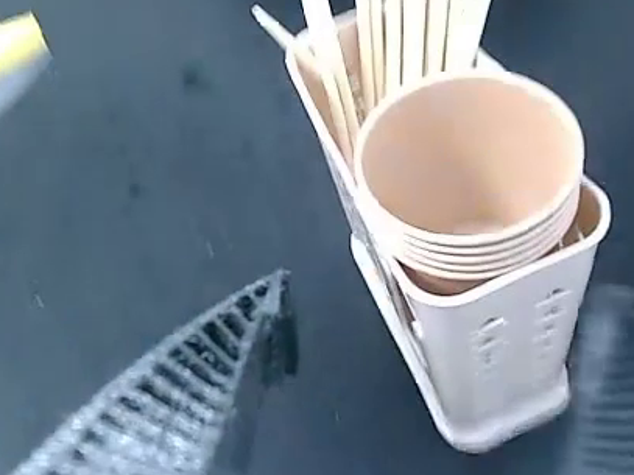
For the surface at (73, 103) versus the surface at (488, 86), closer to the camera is the surface at (488, 86).
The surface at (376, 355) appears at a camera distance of 38 centimeters.
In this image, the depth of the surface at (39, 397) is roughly 42 centimeters.
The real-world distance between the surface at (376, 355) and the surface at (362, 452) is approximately 5 centimeters.
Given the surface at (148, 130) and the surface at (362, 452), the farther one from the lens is the surface at (148, 130).
